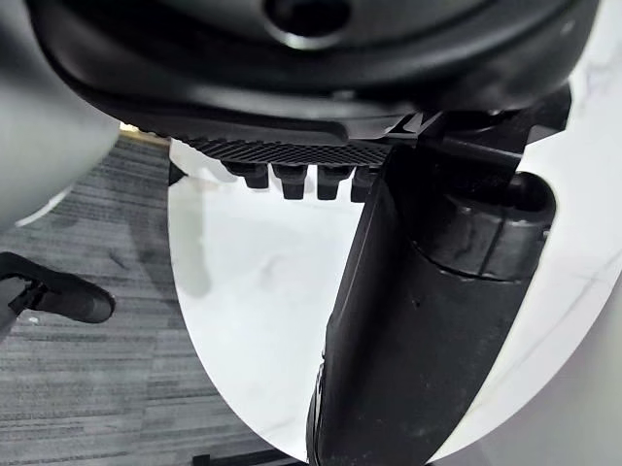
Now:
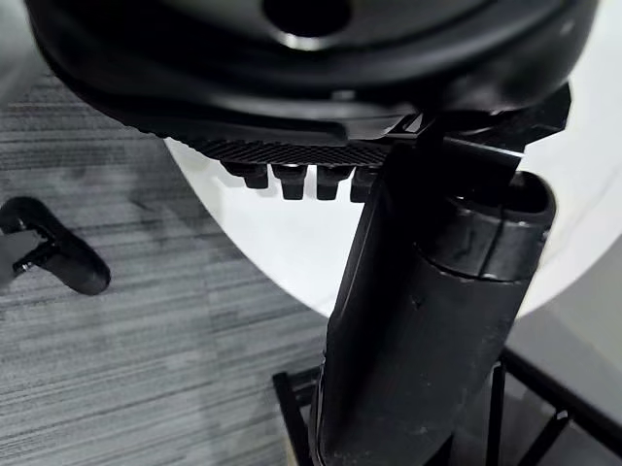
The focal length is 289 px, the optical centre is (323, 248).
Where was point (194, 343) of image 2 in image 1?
[122, 408]
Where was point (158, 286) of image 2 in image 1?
[106, 343]
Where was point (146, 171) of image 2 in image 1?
[136, 234]
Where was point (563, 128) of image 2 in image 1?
on the gripper
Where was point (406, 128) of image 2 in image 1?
on the gripper
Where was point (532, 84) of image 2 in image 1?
on the gripper
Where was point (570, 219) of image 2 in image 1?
[490, 382]
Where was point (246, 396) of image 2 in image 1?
out of view
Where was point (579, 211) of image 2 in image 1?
[498, 376]
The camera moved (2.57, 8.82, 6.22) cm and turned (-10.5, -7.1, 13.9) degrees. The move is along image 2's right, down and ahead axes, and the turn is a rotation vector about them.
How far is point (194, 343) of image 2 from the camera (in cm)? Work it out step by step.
In image 1: (122, 408)
Lens distortion: small
Without the rotation = (122, 408) rotated by (10.5, 7.1, -13.9) degrees = (216, 370)
Shift in y = 370 - 343 = 27 px
Pixels from centre = 370 - 248 = 122 px
Depth = (focal length * move down - pixels from centre * move ahead) / shift = (289 * 8.82 - 122 * 6.22) / 27 = (2548.98 - 758.84) / 27 = 1790.14 / 27 = 66.3 cm
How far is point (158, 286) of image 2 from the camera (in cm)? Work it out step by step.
In image 1: (106, 343)
Lens distortion: small
Without the rotation = (106, 343) rotated by (10.5, 7.1, -13.9) degrees = (185, 321)
Shift in y = 321 - 286 = 35 px
Pixels from centre = 321 - 248 = 73 px
Depth = (focal length * move down - pixels from centre * move ahead) / shift = (289 * 8.82 - 73 * 6.22) / 35 = (2548.98 - 454.06) / 35 = 2094.92 / 35 = 59.9 cm
